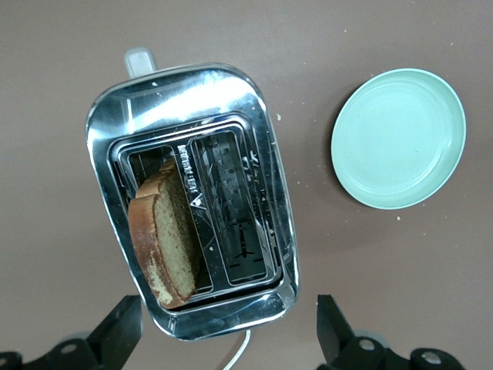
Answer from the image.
Input: Estimate the physical length of the toaster from the picture.
Options: 36.8 centimetres | 24.5 centimetres
Output: 24.5 centimetres
